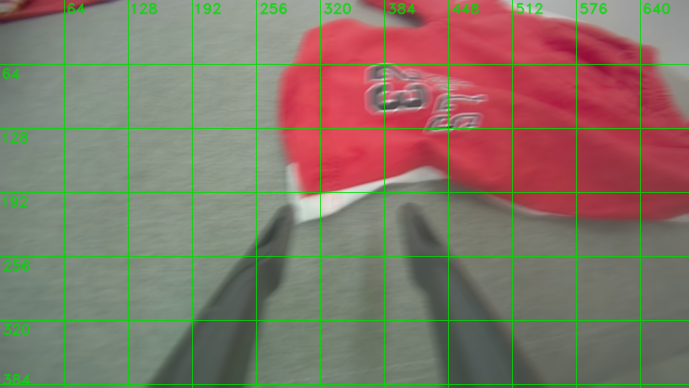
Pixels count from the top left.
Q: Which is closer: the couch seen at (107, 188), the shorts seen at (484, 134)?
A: couch
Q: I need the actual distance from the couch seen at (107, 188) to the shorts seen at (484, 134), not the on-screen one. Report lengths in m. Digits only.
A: 0.197
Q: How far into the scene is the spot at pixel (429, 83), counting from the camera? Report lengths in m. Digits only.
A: 0.158
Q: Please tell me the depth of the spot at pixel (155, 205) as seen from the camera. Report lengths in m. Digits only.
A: 0.117
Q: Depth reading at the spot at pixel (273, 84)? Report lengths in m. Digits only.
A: 0.164
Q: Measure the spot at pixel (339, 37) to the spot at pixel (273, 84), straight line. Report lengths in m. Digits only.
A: 0.051
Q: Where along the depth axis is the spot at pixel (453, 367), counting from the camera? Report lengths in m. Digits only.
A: 0.061
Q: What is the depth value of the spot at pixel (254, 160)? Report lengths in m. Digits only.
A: 0.136
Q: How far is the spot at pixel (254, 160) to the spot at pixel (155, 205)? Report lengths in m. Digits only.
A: 0.050
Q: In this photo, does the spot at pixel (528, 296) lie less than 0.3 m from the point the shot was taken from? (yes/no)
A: Yes
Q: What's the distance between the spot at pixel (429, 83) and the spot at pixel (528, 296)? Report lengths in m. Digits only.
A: 0.135
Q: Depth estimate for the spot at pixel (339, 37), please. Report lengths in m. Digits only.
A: 0.162
